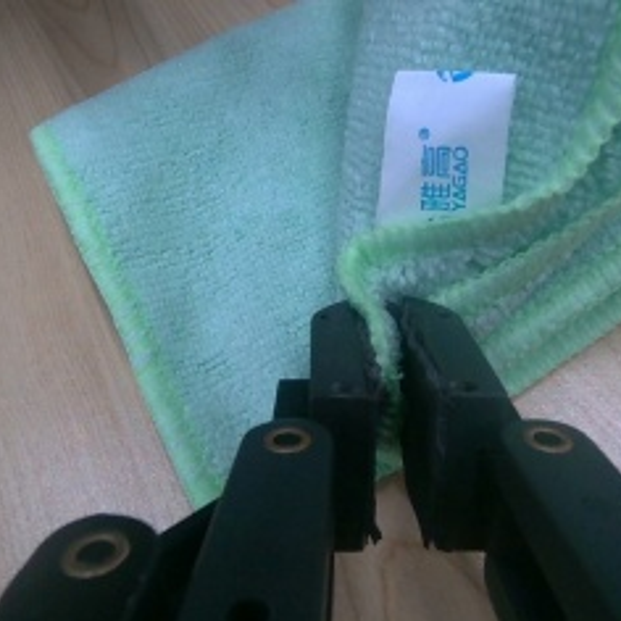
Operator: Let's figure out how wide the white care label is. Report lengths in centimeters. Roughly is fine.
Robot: 2 cm
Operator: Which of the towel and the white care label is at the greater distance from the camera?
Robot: the towel
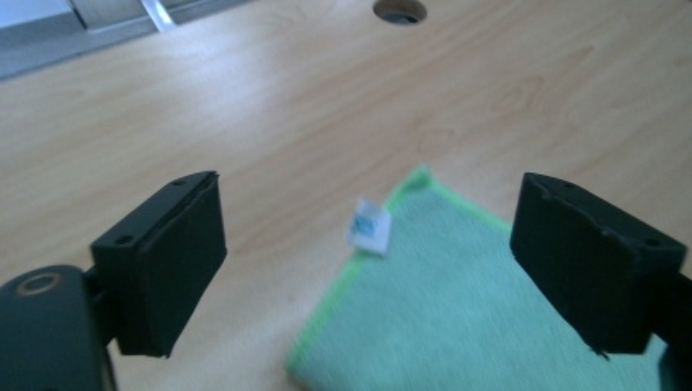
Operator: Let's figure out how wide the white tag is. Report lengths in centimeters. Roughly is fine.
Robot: 2 cm
